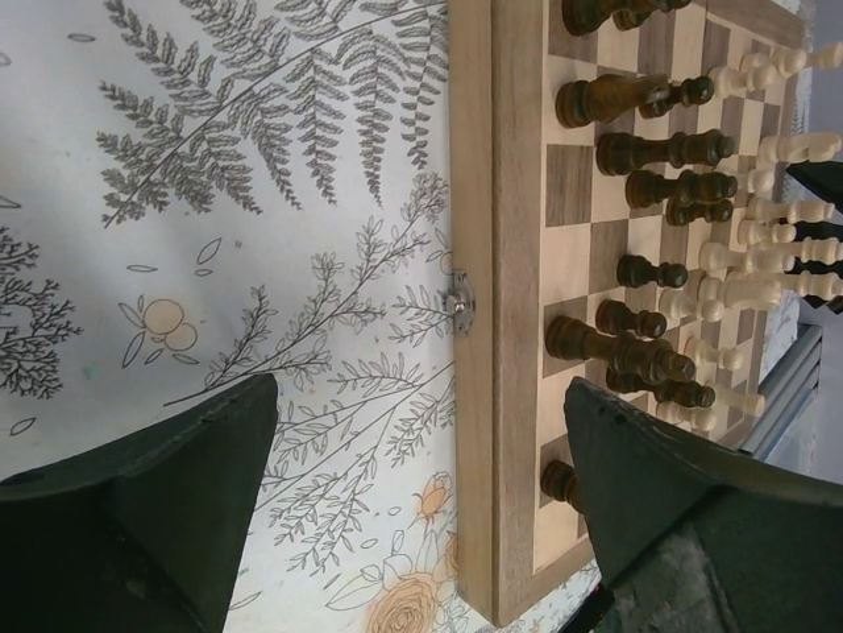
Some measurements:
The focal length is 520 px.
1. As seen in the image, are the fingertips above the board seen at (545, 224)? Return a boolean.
False.
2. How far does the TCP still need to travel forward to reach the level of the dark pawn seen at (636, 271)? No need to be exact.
Moving straight along its axis, the tool tip reaches the level of the dark pawn seen at (636, 271) after 8 centimetres.
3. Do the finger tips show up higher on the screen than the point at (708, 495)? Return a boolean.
True.
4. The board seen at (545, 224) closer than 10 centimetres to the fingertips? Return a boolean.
true
